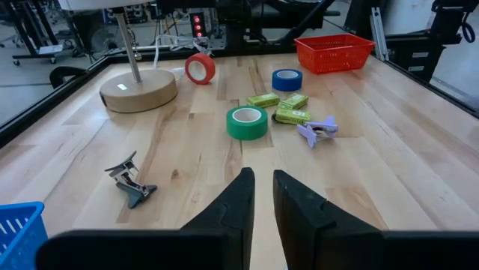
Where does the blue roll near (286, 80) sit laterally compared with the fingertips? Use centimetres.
8.4cm right.
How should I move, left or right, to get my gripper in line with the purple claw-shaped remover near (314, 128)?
Right.
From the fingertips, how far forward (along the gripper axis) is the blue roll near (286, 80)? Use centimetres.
43.2cm.
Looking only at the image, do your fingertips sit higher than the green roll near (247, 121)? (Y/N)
N.
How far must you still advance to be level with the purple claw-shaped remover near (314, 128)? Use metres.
0.275m.
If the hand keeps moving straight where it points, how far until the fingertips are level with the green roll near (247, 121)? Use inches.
10.9in.
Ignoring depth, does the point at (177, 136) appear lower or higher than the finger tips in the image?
Higher.
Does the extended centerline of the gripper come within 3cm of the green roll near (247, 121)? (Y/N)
N.
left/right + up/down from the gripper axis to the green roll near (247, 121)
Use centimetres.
0.2cm left, then 5.4cm down.
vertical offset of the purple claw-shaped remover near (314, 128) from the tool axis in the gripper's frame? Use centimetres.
6.5cm down.
